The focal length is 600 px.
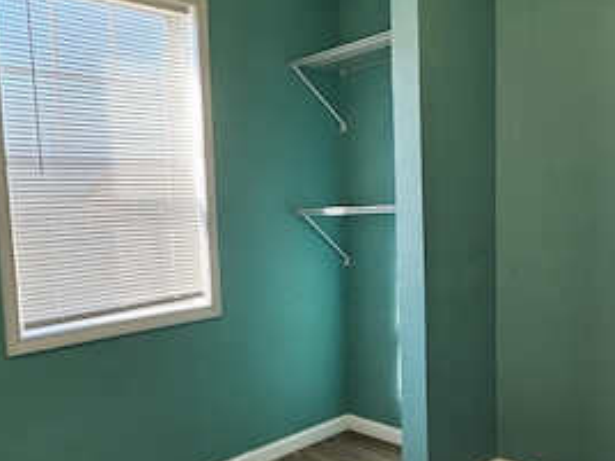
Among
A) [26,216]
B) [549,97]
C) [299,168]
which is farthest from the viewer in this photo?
[299,168]

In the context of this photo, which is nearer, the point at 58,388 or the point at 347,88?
the point at 58,388

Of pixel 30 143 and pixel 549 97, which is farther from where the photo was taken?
pixel 549 97

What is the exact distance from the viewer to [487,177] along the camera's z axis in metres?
2.64

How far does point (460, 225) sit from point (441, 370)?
583mm

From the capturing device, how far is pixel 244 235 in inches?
108

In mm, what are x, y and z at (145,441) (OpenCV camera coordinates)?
(-679, 878, 2346)

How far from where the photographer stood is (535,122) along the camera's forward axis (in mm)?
2568

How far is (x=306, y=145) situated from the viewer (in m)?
3.05

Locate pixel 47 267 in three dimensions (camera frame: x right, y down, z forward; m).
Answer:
(-0.97, 0.14, 2.11)

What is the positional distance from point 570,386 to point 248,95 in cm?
185

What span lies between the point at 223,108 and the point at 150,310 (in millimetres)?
945

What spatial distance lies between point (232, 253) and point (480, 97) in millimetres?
1225

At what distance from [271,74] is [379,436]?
1.93m

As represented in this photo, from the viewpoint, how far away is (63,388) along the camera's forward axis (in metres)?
2.10

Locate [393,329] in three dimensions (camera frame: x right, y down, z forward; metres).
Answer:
(0.42, 0.52, 3.07)

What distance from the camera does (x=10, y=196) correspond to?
2008 mm

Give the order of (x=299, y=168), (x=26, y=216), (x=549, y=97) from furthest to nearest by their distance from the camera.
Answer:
(x=299, y=168), (x=549, y=97), (x=26, y=216)

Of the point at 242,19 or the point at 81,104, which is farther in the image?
the point at 242,19

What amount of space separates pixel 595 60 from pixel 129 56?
1774 millimetres

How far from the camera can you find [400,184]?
237 centimetres

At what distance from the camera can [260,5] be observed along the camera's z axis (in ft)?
9.33

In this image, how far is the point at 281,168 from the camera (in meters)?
2.93
